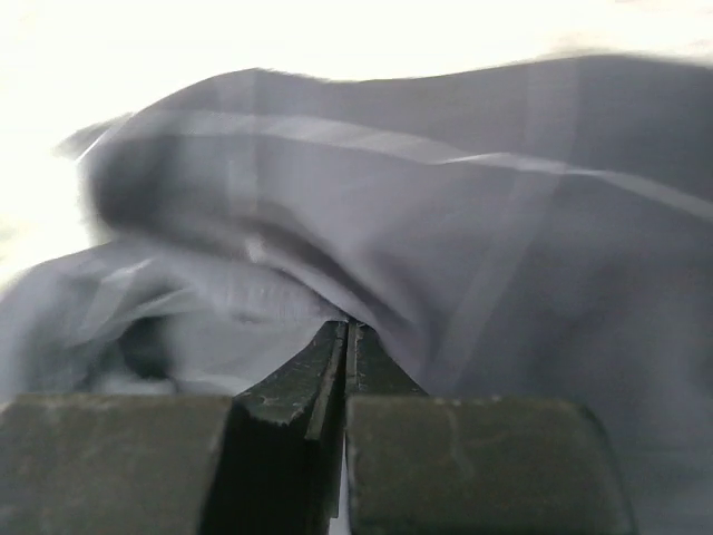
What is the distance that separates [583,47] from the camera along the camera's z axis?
0.124m

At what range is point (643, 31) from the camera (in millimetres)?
119

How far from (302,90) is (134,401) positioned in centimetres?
12.9

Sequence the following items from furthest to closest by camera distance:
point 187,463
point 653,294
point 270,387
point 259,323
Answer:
point 259,323 > point 653,294 > point 270,387 > point 187,463

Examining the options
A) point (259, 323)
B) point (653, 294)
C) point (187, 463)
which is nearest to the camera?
point (187, 463)

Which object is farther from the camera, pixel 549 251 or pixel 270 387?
pixel 549 251

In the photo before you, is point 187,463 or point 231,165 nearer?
point 187,463

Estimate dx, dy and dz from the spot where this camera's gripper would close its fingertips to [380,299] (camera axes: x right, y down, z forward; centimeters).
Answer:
(1.0, -0.7, 0.3)

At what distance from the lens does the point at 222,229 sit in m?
0.161

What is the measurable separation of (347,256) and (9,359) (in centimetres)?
14.7

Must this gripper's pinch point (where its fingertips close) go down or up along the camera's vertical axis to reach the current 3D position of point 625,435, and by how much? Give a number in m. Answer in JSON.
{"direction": "down", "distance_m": 0.038}

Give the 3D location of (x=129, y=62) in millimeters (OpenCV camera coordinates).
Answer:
(-84, -72, 153)

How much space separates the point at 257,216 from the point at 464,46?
87 millimetres

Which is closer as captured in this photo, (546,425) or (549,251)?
(546,425)

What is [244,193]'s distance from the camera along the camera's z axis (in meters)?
0.155

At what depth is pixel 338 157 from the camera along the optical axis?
0.147m

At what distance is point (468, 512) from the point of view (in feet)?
0.093

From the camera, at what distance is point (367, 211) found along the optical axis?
5.74 inches

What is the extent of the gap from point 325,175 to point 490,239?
0.192 feet

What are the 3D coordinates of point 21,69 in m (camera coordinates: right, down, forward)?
(-0.130, -0.074, 0.163)

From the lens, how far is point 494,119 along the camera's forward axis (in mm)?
133

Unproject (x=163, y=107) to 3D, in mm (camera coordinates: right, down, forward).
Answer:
(-71, -55, 152)

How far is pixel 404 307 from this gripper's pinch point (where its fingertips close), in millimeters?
20

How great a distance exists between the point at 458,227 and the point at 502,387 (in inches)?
2.33

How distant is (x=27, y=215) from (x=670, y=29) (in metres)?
0.241

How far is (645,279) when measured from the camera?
13.3 centimetres

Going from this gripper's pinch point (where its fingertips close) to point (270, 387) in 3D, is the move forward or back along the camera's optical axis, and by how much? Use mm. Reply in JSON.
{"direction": "back", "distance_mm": 67}
